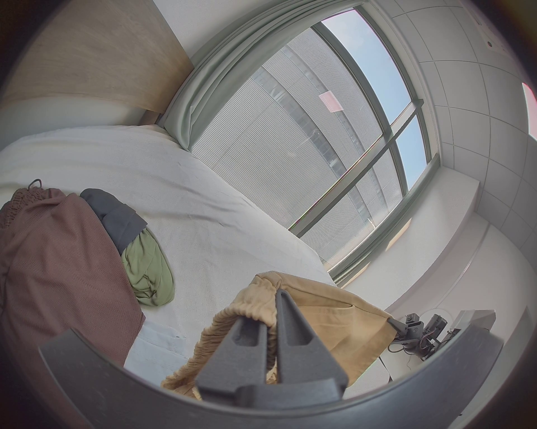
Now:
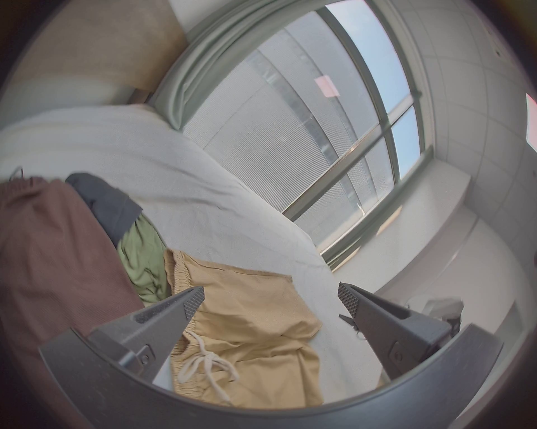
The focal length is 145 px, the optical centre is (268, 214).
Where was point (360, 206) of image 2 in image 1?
[370, 220]
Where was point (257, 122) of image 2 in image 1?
[262, 140]
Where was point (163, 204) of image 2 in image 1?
[166, 219]
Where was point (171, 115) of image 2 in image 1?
[180, 135]
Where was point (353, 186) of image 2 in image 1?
[363, 199]
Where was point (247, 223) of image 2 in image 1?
[249, 239]
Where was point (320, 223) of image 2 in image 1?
[328, 239]
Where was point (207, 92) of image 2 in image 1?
[214, 113]
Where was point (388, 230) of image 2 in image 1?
[397, 244]
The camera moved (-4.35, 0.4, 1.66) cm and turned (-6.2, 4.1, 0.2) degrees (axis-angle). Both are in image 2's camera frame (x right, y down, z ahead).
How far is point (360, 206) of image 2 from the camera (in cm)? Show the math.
Match in image 1: (370, 220)
Lens distortion: too large to triangulate
Depth ≈ 185.3 cm
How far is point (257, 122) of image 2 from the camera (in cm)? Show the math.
Match in image 1: (262, 140)
Lens distortion: too large to triangulate
Depth ≈ 103.6 cm
